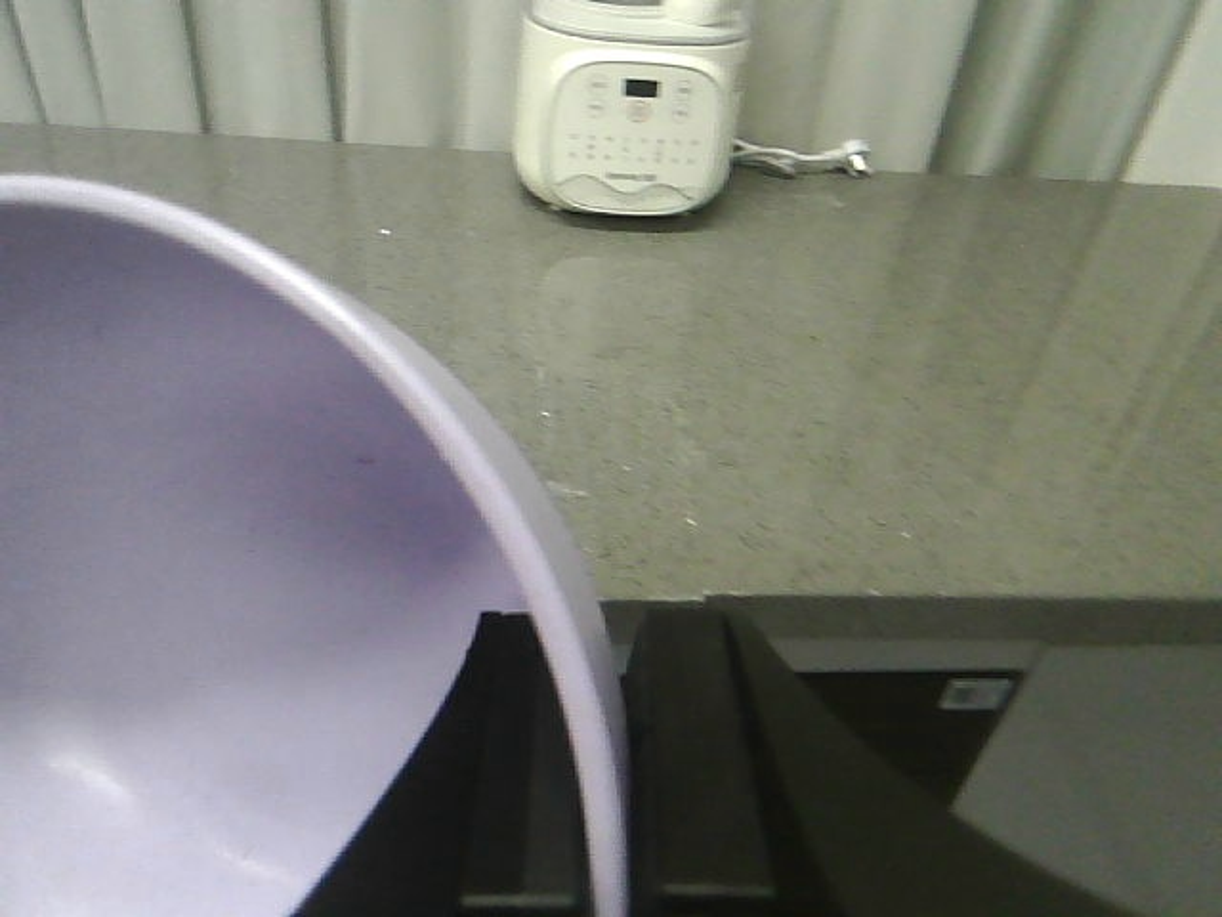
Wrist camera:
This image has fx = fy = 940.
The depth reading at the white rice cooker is 80 cm.
